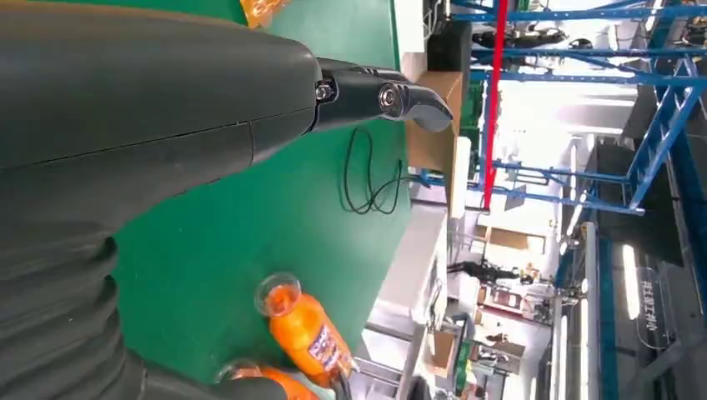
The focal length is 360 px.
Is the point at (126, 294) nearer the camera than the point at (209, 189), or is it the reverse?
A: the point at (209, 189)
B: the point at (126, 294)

B

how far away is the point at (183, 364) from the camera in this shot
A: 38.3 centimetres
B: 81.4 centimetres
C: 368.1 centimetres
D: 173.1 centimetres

A

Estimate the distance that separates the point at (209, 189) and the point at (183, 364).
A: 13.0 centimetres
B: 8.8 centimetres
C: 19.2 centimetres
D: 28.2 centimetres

C

